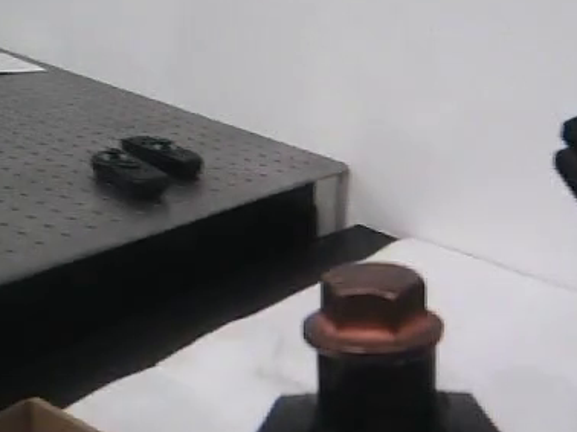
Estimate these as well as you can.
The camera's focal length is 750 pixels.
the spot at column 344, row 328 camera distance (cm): 10.3
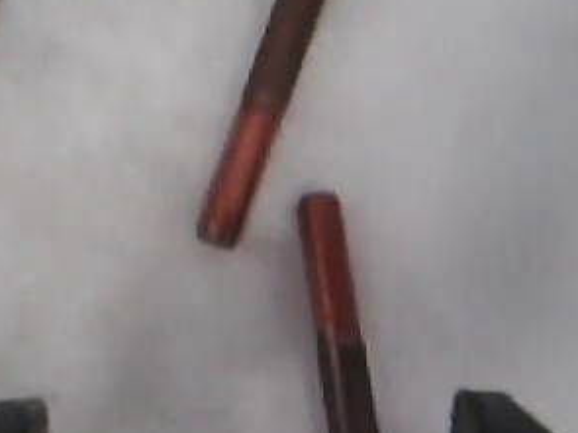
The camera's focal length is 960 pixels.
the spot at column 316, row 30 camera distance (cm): 21.5
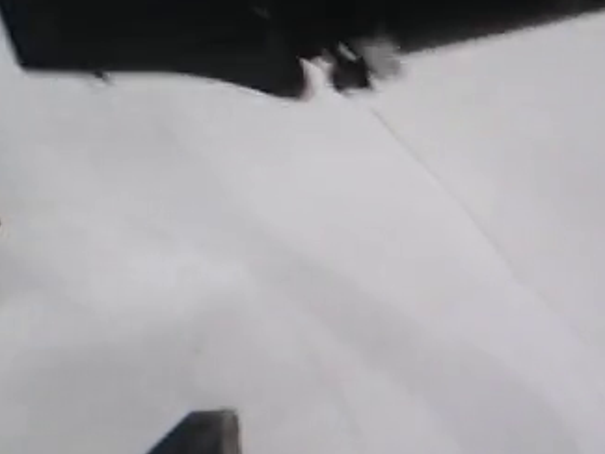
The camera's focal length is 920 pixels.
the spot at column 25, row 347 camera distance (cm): 37.9
